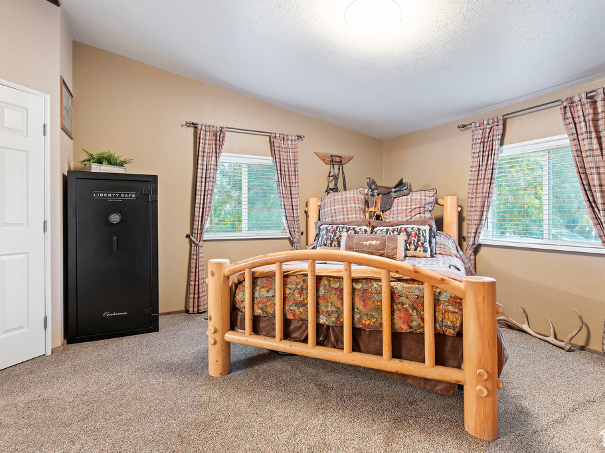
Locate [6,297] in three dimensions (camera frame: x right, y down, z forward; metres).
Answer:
(-2.01, 0.48, 2.20)

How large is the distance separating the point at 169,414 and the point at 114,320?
1.44 metres

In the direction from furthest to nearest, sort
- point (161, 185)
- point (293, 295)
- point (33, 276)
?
point (161, 185) > point (33, 276) > point (293, 295)

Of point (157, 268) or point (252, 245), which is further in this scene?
point (252, 245)

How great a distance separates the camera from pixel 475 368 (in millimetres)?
1515

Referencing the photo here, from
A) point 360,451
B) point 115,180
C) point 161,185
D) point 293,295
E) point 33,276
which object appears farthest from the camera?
point 161,185

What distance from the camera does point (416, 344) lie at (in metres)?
1.70

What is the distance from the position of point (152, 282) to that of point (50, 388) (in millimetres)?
1137

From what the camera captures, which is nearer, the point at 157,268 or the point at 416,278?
the point at 416,278

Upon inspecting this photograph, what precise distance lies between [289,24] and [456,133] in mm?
2318

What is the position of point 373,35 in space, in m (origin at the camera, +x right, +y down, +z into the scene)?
(0.48, -1.31, 2.32)

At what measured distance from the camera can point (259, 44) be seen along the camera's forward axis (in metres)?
2.64

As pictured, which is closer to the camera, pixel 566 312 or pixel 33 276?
pixel 33 276

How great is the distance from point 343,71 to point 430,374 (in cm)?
241

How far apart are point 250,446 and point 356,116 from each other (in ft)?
11.4

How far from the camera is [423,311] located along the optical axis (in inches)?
66.1

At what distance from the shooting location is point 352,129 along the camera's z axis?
4.48 meters

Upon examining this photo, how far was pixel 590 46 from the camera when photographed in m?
2.29

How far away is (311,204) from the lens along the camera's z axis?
4113 mm

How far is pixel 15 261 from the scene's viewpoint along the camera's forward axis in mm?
2239

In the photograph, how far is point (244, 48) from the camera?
276 centimetres

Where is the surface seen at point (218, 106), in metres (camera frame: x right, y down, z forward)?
(-0.95, -1.35, 3.72)

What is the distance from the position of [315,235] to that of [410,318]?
2388 millimetres
